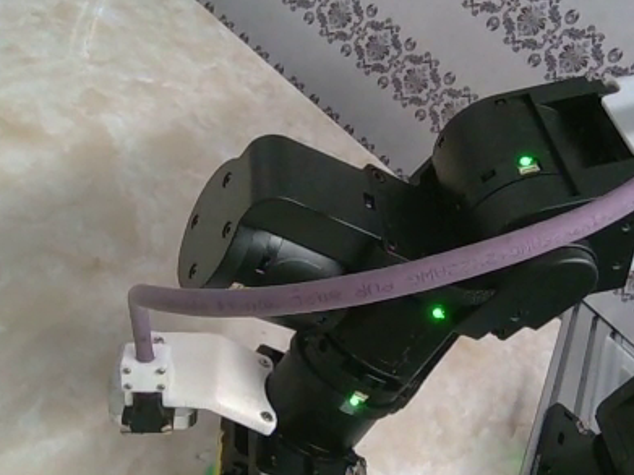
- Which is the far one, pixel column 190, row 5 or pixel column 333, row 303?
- pixel column 190, row 5
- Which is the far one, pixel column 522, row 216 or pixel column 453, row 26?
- pixel column 453, row 26
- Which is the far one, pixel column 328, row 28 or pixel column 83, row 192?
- pixel column 328, row 28
